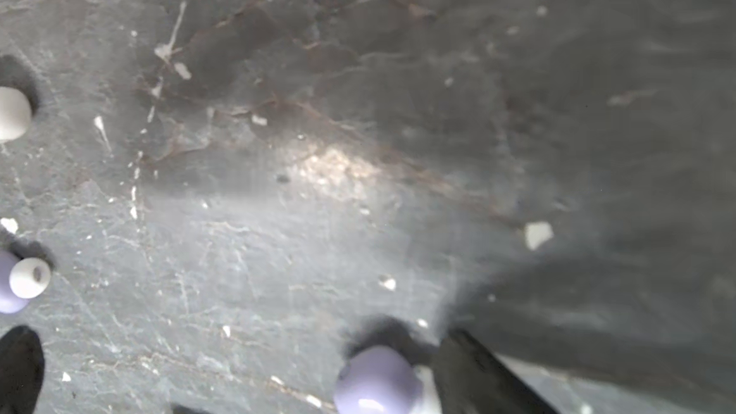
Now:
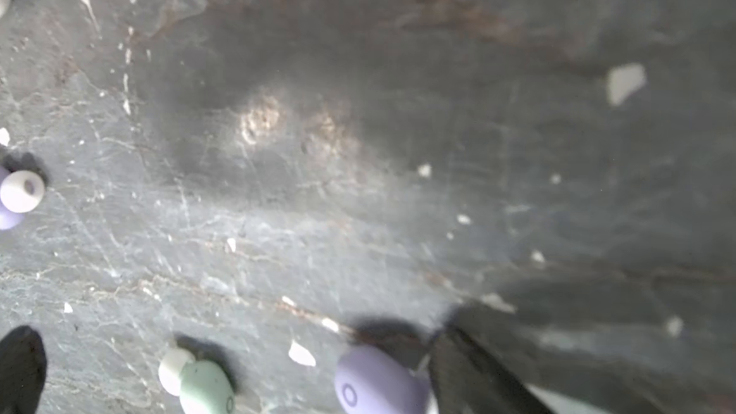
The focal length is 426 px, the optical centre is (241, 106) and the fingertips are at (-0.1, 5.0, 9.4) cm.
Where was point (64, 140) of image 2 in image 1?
[72, 234]
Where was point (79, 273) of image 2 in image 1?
[79, 347]
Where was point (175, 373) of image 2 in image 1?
out of view
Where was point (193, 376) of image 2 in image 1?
out of view
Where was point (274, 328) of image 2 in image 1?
[263, 402]
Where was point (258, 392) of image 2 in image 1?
out of view
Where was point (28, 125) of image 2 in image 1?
[38, 218]
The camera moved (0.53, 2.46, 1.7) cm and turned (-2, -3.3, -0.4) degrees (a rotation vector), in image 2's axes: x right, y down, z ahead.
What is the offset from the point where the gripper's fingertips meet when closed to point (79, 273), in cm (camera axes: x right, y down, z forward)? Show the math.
Same point in image 1: (79, 347)
Lens distortion: small, but non-square pixels can throw off triangulation
Estimated depth ≈ 15.4 cm
Right of the camera ≈ -5.8 cm
Down from the camera ≈ 5.6 cm
Offset = (right, down, depth) − fingertips = (-5.8, 5.6, 15.4) − (-0.1, 5.0, 9.4) = (-5.7, 0.6, 6.0) cm
Between the fingers? no
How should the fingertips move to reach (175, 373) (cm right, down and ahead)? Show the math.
Same point in image 1: out of view, so can't triangulate
Estimated depth ≈ 13.5 cm
Right of the camera ≈ -2.1 cm
Down from the camera ≈ 7.9 cm
Offset = (right, down, depth) − fingertips = (-2.1, 7.9, 13.5) − (-0.1, 5.0, 9.4) = (-2.0, 2.9, 4.1) cm
Between the fingers? no
